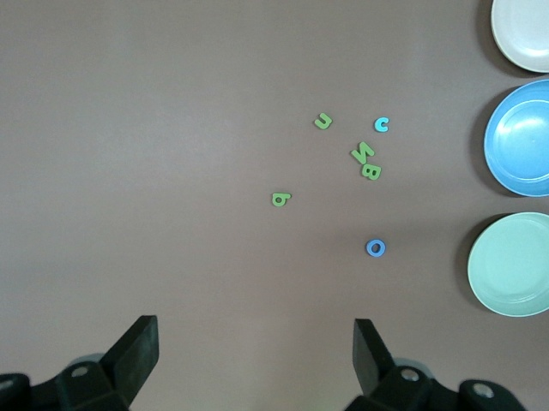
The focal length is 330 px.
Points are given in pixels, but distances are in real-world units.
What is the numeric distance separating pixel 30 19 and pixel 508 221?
3.043 ft

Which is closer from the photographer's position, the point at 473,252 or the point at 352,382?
the point at 473,252

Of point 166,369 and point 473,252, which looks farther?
point 166,369

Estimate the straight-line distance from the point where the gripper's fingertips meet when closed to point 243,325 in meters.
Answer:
0.526

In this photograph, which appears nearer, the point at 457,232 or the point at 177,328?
the point at 457,232

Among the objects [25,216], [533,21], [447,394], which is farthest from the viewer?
[25,216]

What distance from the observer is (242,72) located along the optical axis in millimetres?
587

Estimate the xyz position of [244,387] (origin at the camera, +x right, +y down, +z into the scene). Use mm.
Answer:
(-68, 367, 679)

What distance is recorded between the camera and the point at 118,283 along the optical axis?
2.137 ft

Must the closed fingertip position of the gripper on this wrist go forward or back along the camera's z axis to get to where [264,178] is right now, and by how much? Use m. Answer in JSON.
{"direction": "forward", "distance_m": 0.450}

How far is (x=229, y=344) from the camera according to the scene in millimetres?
665

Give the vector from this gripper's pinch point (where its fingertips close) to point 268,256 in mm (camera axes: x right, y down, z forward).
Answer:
(-7, 28, 472)

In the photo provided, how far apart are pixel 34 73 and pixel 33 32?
0.227 feet

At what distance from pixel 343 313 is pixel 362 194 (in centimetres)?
23.6

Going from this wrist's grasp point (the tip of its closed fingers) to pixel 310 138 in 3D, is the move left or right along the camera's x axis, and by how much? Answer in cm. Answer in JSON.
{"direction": "right", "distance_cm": 7.0}

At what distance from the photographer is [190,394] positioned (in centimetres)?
68.4

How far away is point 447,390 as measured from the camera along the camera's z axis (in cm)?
10.6

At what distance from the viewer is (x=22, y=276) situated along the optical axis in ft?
2.146

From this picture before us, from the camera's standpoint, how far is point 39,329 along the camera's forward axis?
0.670m

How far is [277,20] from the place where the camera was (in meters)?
0.573

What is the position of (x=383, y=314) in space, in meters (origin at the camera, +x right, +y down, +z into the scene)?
(0.209, 0.207, 0.648)

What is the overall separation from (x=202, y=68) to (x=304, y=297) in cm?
46.6

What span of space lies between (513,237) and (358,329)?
0.620 metres

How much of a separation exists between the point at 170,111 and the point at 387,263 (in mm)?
492

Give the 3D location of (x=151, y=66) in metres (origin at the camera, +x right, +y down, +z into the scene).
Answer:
(-0.224, -0.255, 0.589)

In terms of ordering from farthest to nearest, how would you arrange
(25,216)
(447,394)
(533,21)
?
(25,216)
(533,21)
(447,394)

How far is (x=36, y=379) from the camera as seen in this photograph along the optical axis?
687mm
